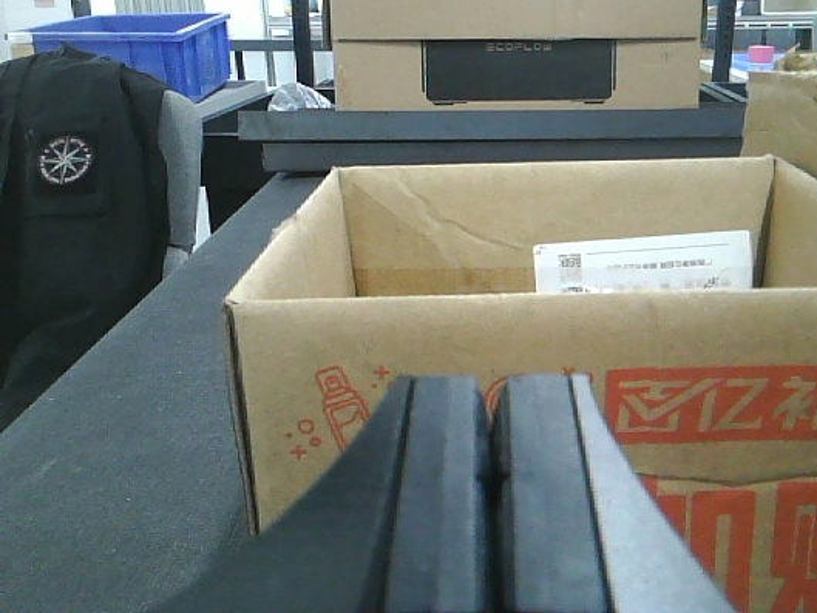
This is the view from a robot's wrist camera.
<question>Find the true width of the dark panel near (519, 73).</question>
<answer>The dark panel near (519, 73) is roughly 2.9 in across.</answer>
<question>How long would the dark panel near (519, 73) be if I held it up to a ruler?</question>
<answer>End to end, the dark panel near (519, 73) spans about 9.5 in.</answer>
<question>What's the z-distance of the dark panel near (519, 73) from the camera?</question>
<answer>In camera coordinates, the dark panel near (519, 73) has a depth of 37.9 in.</answer>
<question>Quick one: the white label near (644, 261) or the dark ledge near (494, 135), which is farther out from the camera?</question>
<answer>Of the dark ledge near (494, 135) and the white label near (644, 261), the more distant from the viewpoint is the dark ledge.</answer>
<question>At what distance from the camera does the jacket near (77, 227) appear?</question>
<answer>The jacket near (77, 227) has a depth from the camera of 42.6 in.</answer>
